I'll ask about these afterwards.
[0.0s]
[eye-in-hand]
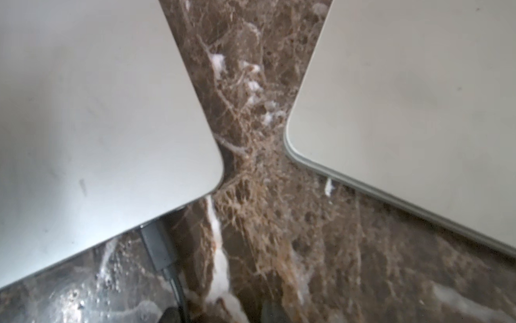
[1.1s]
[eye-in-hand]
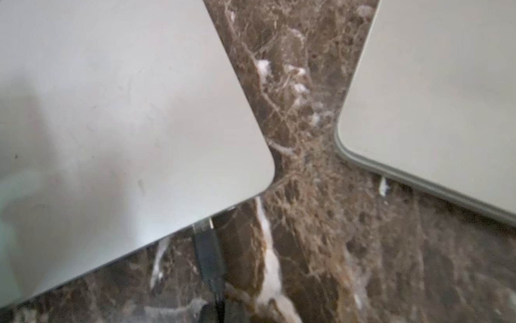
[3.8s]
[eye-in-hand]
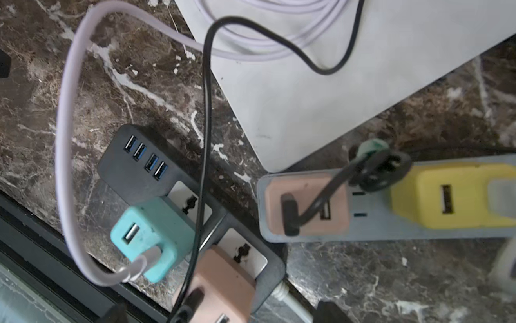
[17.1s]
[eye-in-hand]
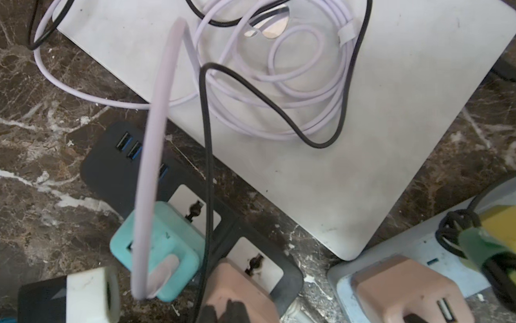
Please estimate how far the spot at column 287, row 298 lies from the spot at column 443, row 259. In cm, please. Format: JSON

{"answer_cm": 10.5}

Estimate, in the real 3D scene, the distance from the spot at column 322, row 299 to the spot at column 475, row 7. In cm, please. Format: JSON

{"answer_cm": 23.4}

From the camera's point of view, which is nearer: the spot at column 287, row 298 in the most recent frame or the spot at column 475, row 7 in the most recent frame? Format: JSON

{"answer": "spot at column 287, row 298 in the most recent frame"}

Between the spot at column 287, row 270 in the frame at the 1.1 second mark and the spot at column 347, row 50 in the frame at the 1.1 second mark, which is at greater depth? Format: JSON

{"answer": "spot at column 347, row 50 in the frame at the 1.1 second mark"}

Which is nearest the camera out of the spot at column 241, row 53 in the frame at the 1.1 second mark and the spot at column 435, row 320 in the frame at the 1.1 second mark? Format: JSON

{"answer": "spot at column 435, row 320 in the frame at the 1.1 second mark"}

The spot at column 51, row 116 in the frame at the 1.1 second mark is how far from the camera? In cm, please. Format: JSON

{"answer_cm": 10.5}

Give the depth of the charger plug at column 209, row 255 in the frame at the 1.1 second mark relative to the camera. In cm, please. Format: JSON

{"answer_cm": 9.9}

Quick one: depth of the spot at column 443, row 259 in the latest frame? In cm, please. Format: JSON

{"answer_cm": 19.2}

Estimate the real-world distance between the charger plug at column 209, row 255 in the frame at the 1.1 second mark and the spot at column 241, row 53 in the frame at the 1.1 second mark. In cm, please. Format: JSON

{"answer_cm": 8.7}

